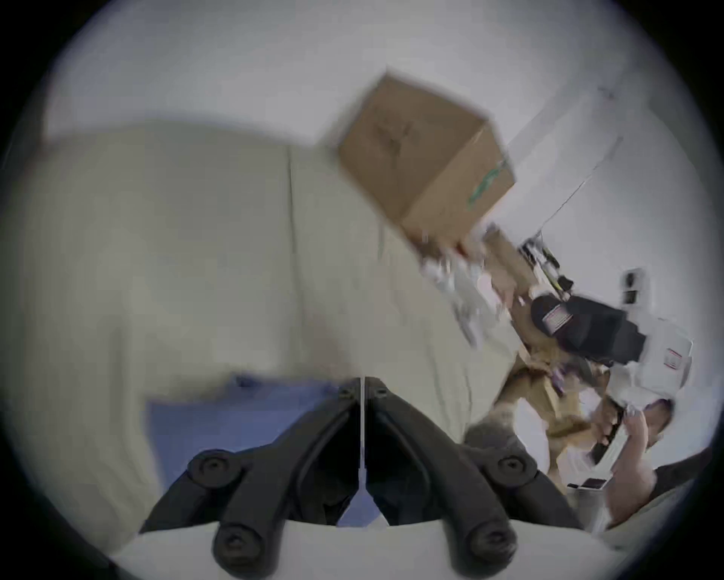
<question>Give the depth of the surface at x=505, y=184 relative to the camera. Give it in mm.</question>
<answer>765</answer>
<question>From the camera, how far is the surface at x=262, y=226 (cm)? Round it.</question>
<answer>36</answer>
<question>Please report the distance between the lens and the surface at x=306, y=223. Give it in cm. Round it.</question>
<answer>45</answer>
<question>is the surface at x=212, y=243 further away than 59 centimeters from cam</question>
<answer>no</answer>
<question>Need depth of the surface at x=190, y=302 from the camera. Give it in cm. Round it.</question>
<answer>22</answer>
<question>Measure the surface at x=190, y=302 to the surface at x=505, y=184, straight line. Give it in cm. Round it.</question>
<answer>115</answer>
